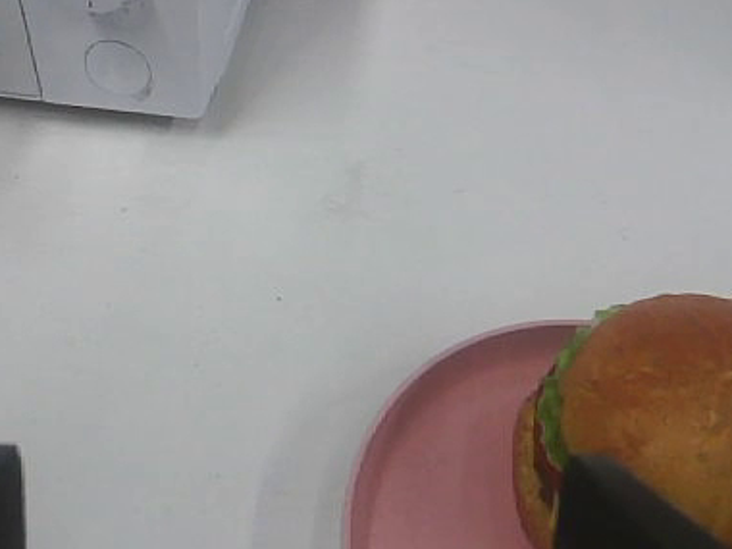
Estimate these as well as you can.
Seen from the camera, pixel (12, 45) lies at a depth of 501 mm.
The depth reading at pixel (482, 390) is 420 mm.
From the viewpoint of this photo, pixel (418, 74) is 591 mm away.
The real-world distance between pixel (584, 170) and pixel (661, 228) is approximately 54 mm.
